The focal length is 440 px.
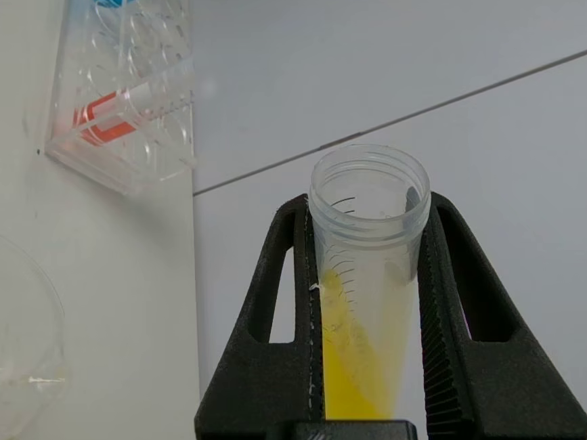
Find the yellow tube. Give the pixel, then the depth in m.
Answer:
(366,281), 0.113 m

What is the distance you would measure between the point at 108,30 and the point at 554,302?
44.8cm

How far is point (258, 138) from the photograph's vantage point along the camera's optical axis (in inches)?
19.21

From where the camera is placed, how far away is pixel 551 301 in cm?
31.4

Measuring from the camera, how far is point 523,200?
1.134 ft

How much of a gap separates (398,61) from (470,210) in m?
0.176

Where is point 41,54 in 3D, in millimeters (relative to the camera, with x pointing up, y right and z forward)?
(127, -192, 354)

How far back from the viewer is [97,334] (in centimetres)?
32.2

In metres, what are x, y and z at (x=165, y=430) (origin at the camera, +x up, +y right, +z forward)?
(-0.165, -0.100, 0.350)

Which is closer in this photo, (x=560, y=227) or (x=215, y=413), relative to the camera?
(x=215, y=413)

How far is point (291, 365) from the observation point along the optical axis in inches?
3.05

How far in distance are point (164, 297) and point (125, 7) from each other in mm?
270

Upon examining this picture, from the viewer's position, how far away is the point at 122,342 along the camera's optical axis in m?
0.339

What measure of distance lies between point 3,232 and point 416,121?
33.6 centimetres

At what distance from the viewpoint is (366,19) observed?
1.558 feet

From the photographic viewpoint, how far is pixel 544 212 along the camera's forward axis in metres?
0.335

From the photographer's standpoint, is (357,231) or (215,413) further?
(357,231)

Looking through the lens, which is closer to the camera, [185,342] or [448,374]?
[448,374]
